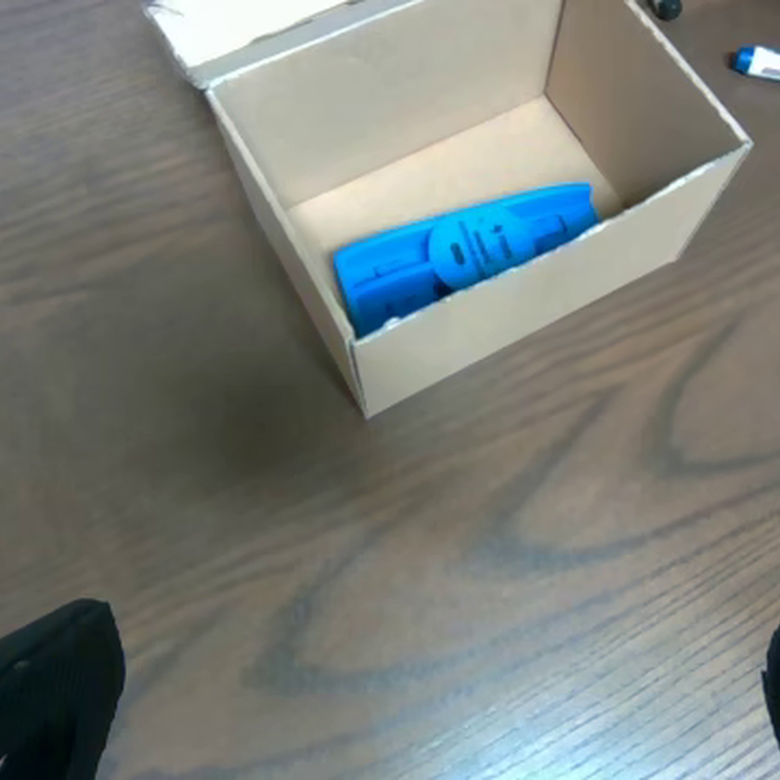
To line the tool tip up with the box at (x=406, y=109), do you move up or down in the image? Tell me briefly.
Should be up.
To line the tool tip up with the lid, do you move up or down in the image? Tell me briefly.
Should be up.
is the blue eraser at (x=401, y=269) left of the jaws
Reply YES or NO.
YES
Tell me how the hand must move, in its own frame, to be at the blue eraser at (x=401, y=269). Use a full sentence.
Move 19 mm to the left, 28 mm down and 271 mm forward.
